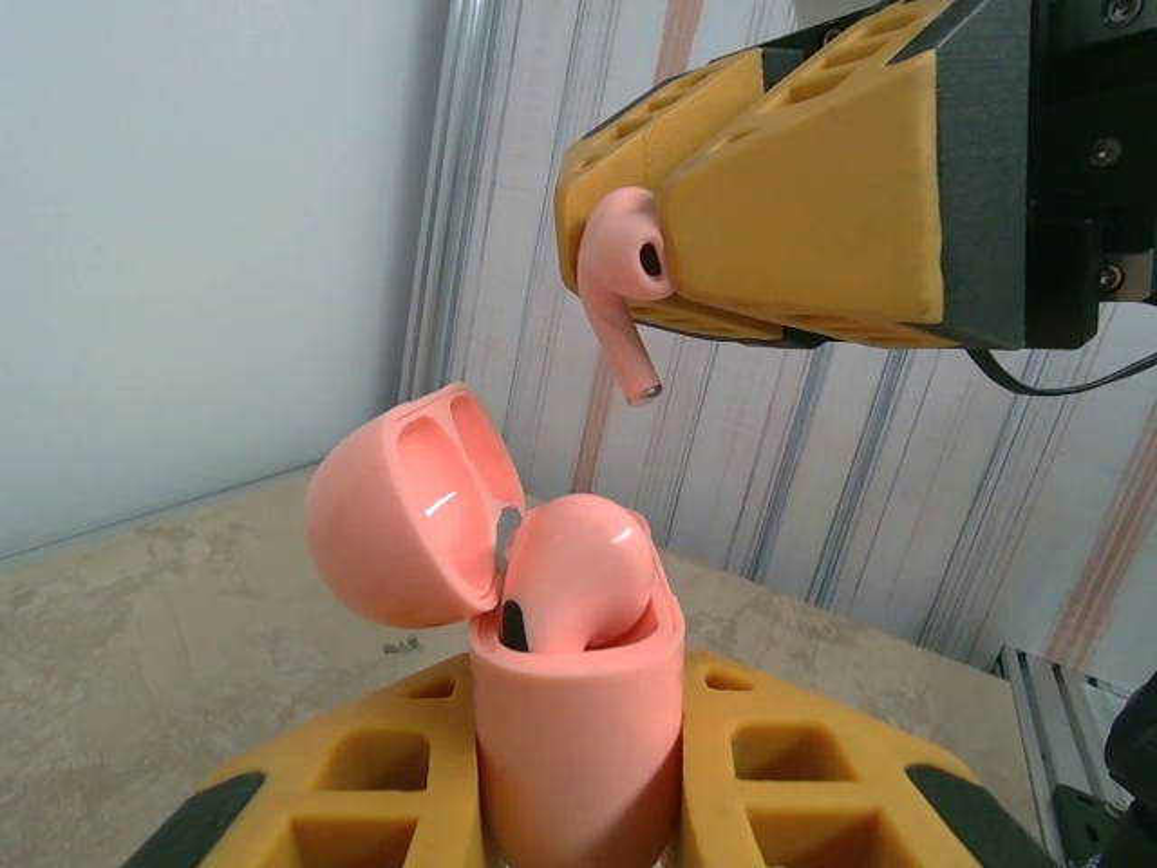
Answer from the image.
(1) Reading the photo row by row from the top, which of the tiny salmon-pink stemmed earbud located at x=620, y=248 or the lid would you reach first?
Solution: the tiny salmon-pink stemmed earbud
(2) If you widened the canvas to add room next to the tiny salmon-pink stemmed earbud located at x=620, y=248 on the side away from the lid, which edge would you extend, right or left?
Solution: right
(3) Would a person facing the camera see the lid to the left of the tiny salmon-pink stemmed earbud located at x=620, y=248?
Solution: no
